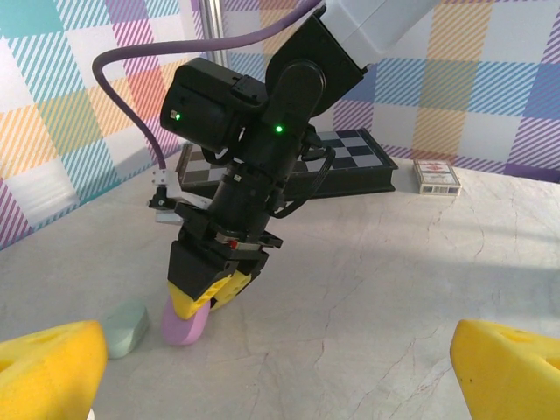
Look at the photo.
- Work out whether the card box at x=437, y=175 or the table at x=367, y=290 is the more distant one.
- the card box
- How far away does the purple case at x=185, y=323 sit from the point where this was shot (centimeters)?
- 32.6 cm
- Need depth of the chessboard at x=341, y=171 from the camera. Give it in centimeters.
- 53.8 cm
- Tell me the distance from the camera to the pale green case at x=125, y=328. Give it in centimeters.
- 32.9 cm
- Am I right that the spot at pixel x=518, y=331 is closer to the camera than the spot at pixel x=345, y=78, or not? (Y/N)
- Y
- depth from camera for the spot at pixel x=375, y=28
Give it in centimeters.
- 23.2 cm
